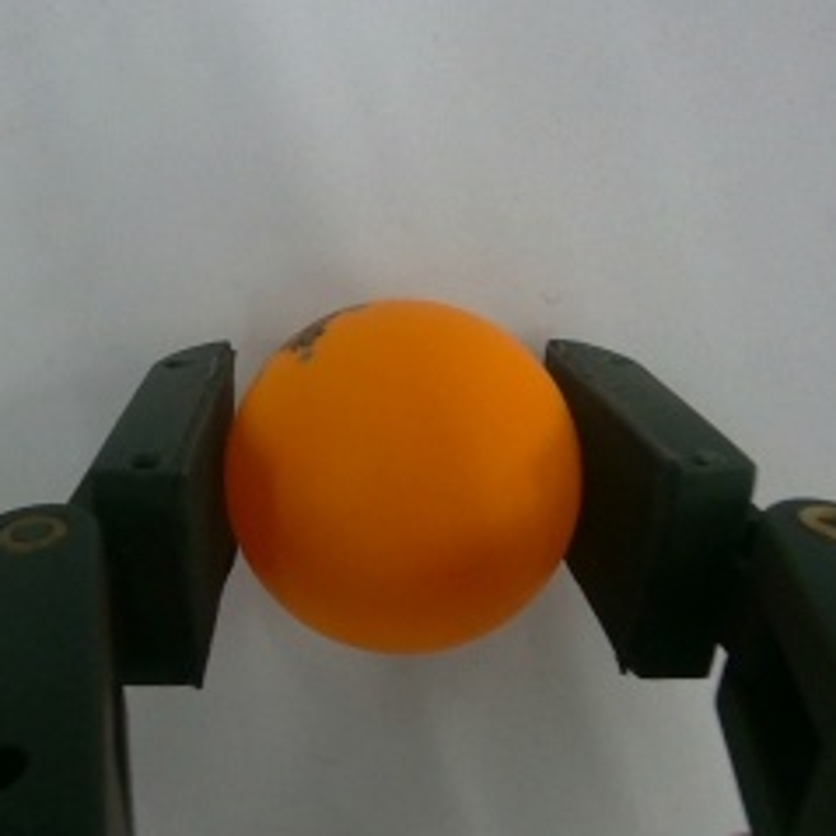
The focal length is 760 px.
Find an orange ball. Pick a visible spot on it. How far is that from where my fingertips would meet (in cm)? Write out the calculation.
Where the fingertips would meet: pixel (394, 463), depth ≈ 11.2 cm
Orange ball: pixel (404, 477), depth ≈ 7.7 cm
Ahead = object depth − fingertip depth = 7.7 − 11.2 = -3.5 cm
Right of the fingertips ≈ -0.2 cm
Down from the fingertips ≈ -0.1 cm
Straight-line distance = √(ahead² + right² + down²) = √((-3.5)² + (-0.2)² + (-0.1)²) = 3.5 cm
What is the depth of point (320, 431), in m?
0.08
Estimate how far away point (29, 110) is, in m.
0.11
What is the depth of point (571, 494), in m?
0.08
